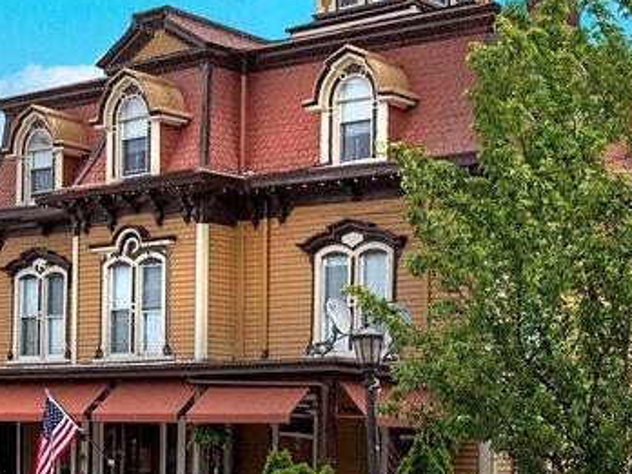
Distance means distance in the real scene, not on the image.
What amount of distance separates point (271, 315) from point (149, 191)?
11.2ft

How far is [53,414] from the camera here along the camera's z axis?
28.3 metres

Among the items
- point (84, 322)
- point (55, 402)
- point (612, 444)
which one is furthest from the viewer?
point (84, 322)

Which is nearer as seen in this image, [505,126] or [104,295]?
[505,126]

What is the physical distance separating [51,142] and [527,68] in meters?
17.3

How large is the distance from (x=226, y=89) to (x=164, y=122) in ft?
5.02

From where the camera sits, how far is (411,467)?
21310 millimetres

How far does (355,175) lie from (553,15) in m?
9.77

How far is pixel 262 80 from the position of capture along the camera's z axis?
33.9m

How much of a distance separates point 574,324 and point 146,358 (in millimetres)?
14889

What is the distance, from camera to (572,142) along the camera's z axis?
1988cm

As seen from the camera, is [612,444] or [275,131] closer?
[612,444]

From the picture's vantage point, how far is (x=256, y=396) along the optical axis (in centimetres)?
2765

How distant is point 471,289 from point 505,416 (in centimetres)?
159

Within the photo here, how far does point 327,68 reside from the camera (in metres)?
31.4

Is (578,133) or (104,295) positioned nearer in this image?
(578,133)

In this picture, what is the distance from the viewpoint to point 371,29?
32180mm

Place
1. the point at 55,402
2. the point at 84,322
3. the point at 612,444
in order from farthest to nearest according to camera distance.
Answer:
1. the point at 84,322
2. the point at 55,402
3. the point at 612,444

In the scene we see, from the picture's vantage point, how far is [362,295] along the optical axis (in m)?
21.0

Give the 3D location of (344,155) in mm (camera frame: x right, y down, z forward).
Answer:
(532, -1544, 31350)

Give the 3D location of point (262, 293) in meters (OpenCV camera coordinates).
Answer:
(-1.05, 1.10, 32.36)

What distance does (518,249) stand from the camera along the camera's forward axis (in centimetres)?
1902

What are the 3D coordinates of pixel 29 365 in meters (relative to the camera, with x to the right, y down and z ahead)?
(-5.97, 2.69, 34.53)
